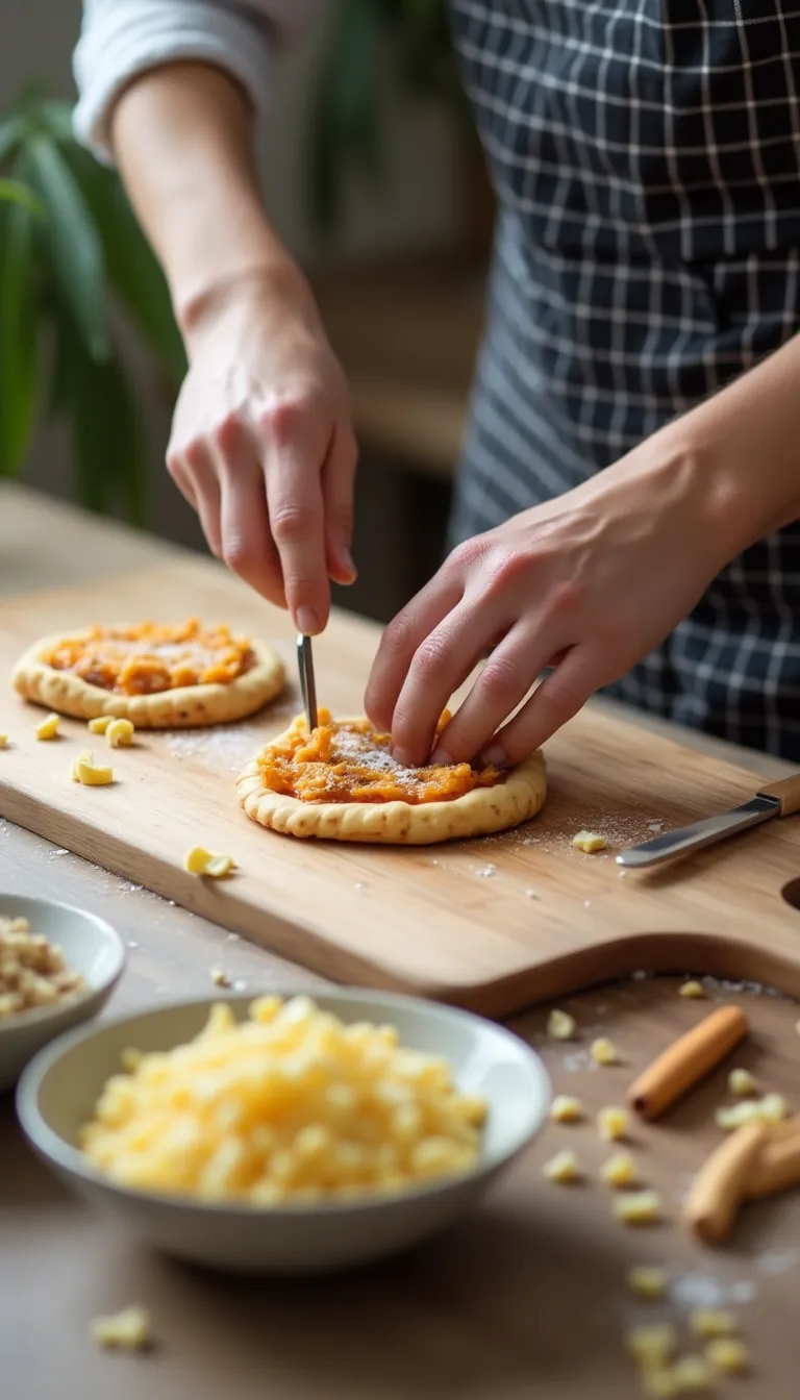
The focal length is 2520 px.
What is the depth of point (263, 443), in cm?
114.4
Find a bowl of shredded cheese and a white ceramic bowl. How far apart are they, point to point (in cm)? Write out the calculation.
Bowl of shredded cheese: pixel (286, 1124), depth ≈ 73.4 cm
White ceramic bowl: pixel (286, 1228), depth ≈ 71.7 cm
Difference across the image ≈ 2.7 cm
Depth difference = 73.4 − 71.7 = 1.7 cm
Total distance = √(difference across the image² + depth difference²) = √(2.7² + 1.7²) = 3.2 cm
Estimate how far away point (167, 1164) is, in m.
0.730
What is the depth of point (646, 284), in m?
1.272
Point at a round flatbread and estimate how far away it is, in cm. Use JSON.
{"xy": [397, 815], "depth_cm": 103.1}
